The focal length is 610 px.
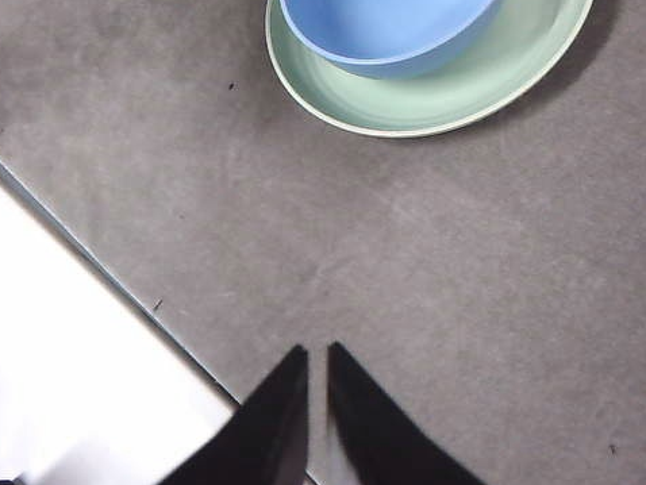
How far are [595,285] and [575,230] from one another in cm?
3.0

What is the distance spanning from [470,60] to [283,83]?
11.5 centimetres

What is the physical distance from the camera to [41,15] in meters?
0.51

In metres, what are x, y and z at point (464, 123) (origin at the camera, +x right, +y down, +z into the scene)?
(0.076, -0.065, 0.329)

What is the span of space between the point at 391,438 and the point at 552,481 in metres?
0.24

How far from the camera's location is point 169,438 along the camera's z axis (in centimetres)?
36.0

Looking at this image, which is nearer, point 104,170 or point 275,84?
point 275,84

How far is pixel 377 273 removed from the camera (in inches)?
13.70

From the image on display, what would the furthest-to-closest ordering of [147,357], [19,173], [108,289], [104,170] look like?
[19,173]
[104,170]
[108,289]
[147,357]

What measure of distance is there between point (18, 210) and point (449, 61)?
0.33 meters

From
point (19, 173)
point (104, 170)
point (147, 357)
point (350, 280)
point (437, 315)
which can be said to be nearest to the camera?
point (437, 315)

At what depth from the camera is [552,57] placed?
1.056 feet

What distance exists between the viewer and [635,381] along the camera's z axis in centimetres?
29.0

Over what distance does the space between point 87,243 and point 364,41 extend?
9.23 inches

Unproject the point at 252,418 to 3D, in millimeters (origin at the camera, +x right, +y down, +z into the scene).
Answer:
(-11, 26, 92)

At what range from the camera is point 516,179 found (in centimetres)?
33.5

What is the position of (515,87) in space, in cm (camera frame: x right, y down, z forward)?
(10.6, -8.6, 33.4)

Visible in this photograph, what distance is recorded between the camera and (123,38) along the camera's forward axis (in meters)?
0.47

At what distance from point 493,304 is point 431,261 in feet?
0.13

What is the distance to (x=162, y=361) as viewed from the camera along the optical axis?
37.7cm

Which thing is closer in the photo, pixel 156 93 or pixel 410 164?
pixel 410 164

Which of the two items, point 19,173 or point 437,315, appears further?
point 19,173

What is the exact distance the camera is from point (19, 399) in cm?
40.5
